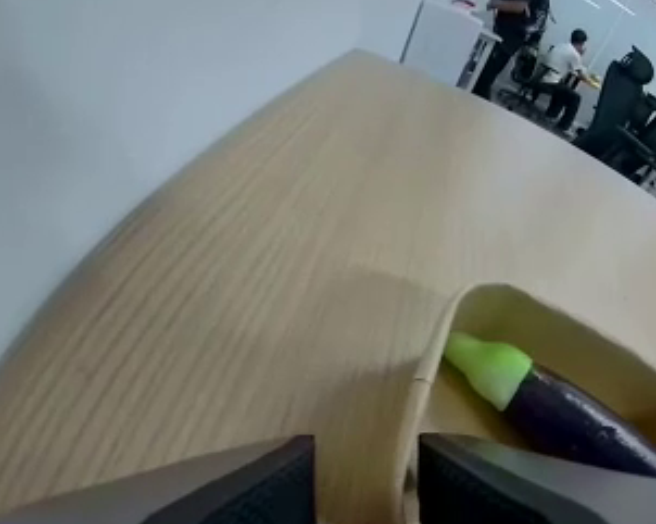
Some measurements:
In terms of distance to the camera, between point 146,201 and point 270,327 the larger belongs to point 146,201.
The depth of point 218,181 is 19.9 cm.
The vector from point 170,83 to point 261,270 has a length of 11.3 cm.
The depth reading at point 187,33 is 15.2 cm.
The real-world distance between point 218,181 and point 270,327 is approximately 10.6 cm.
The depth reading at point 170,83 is 15.9 cm.
